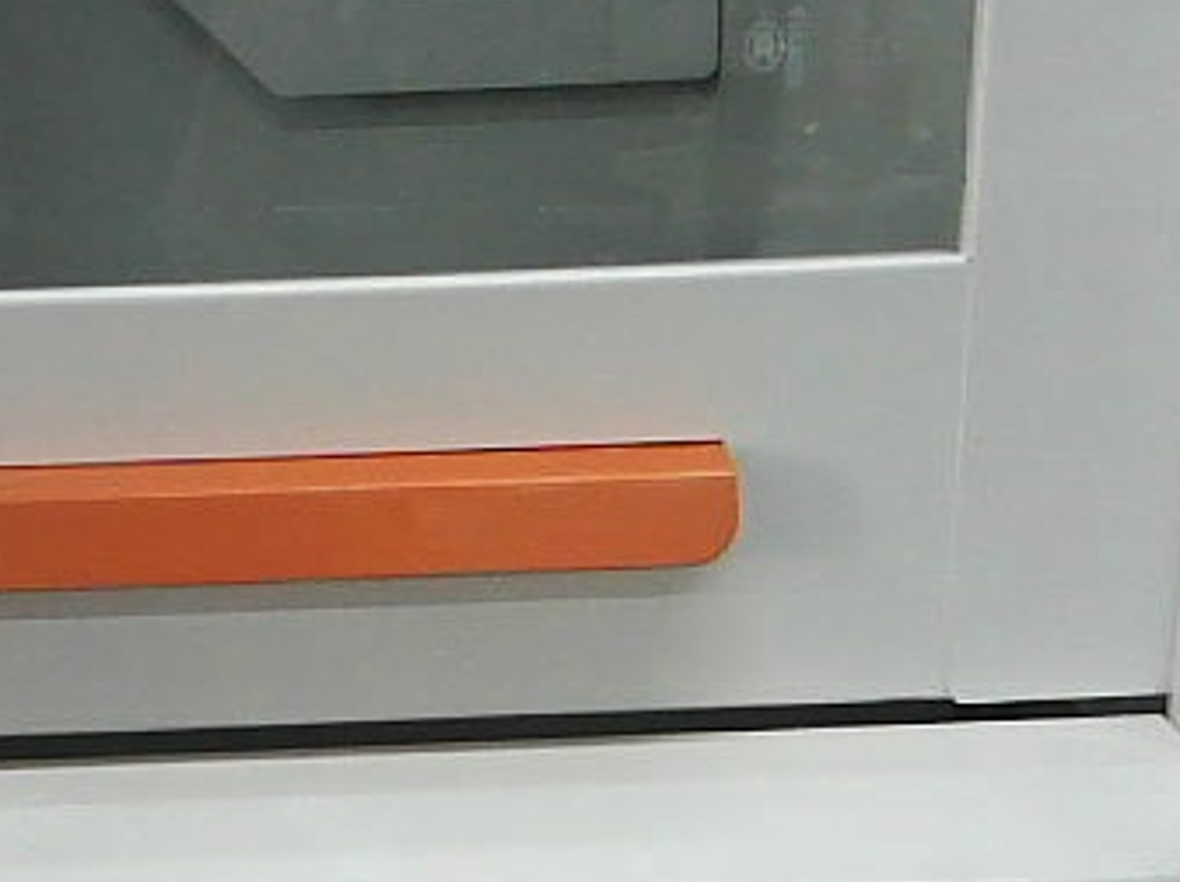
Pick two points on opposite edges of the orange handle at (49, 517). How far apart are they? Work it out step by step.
Real size ≈ 2.8 cm
Opposite edges: (47, 468), (52, 591)
Size in the image = sqrt((52 - 47)^2 + (591 - 468)^2) = 123 px
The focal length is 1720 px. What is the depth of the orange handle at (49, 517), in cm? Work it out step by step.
Distance = focal length * real size / size in the image = 1720 * 2.8 / 123 = 39.2 cm
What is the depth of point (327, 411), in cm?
39.8
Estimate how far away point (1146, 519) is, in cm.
41.9
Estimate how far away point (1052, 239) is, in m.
0.393
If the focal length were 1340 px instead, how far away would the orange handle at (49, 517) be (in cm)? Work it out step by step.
Distance = focal length * real size / size in the image = 1340 * 2.8 / 123 = 30.5 cm
